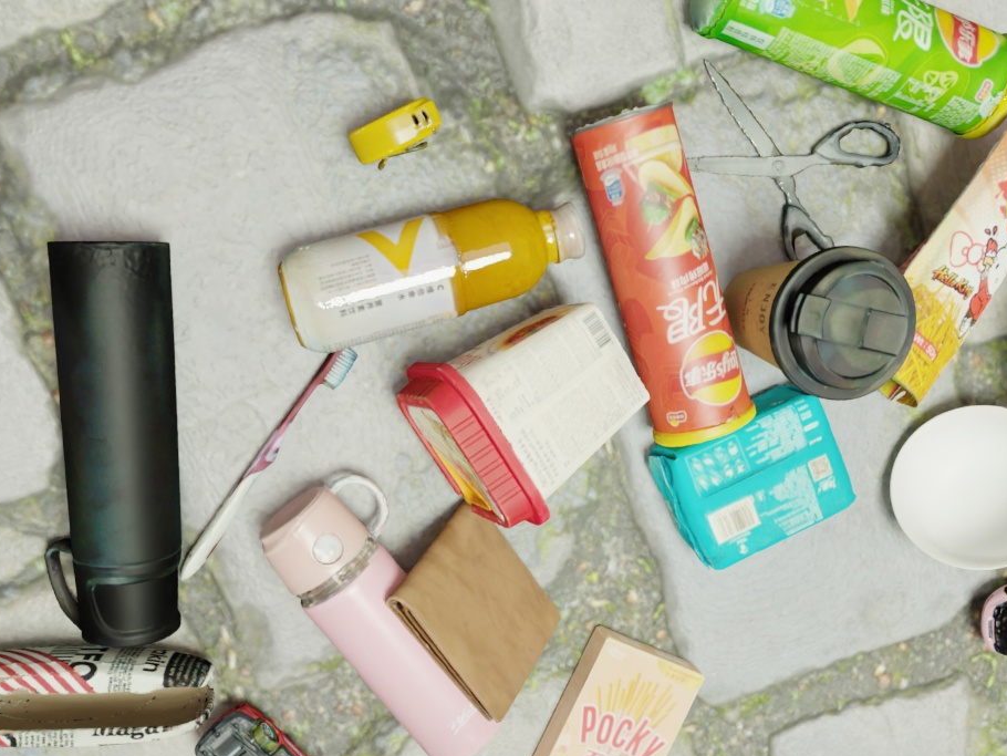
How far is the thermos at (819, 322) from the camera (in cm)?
65.2
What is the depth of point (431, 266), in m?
0.604
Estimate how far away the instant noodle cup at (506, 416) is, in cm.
64.7
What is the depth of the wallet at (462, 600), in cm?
67.5
